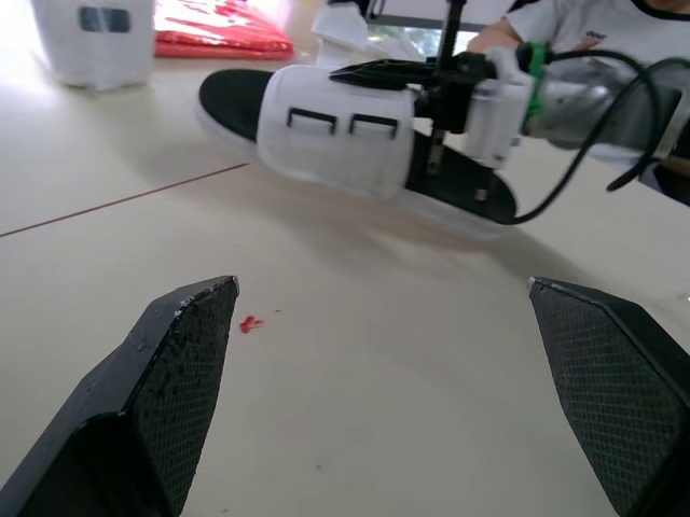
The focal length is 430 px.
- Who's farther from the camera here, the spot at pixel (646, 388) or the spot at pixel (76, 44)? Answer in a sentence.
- The spot at pixel (76, 44) is deeper.
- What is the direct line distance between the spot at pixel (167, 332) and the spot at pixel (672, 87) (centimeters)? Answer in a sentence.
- My estimate is 33.9 cm.
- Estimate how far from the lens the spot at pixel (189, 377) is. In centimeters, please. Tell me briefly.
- Around 7.2 cm.
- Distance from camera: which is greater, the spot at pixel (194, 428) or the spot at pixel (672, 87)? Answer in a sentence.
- The spot at pixel (672, 87) is further away.
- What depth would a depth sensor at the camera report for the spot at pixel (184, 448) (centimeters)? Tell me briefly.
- Somewhere near 7.0 cm.
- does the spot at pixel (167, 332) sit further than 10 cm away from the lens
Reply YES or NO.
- NO
